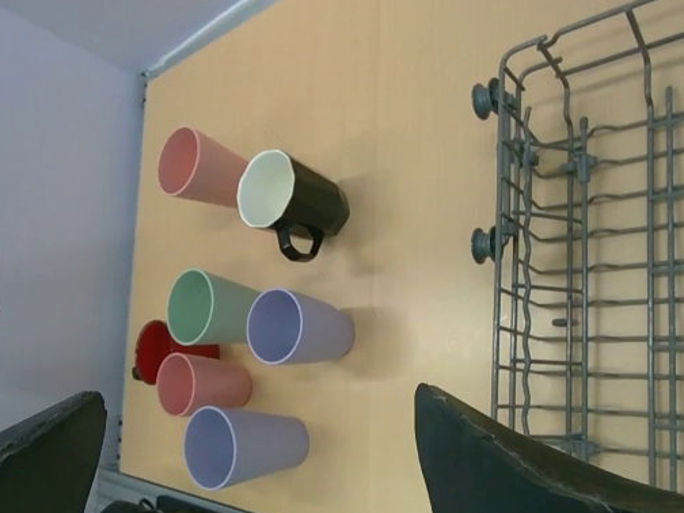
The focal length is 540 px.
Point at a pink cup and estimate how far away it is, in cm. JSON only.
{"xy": [190, 383], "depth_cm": 67.5}
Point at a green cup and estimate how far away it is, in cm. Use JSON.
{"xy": [209, 306], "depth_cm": 63.8}
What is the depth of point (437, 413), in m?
0.123
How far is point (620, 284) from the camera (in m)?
0.422
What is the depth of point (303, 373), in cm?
65.2
